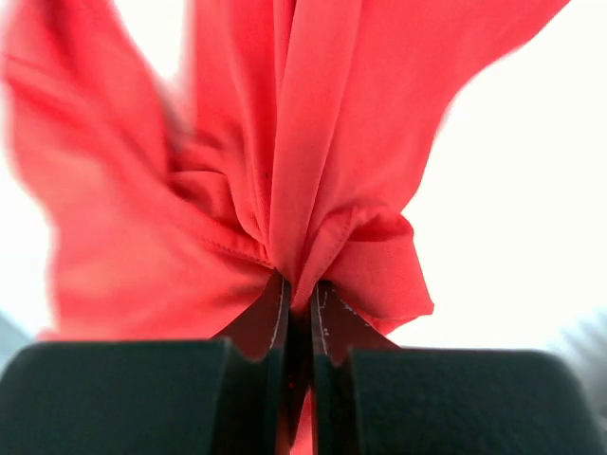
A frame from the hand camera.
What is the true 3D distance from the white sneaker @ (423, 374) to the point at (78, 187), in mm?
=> can't see any white sneaker
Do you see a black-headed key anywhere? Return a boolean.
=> false
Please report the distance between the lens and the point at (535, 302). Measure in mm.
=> 211 mm
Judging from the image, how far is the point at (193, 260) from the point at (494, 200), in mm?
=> 168 mm
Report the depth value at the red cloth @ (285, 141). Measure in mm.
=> 155 mm
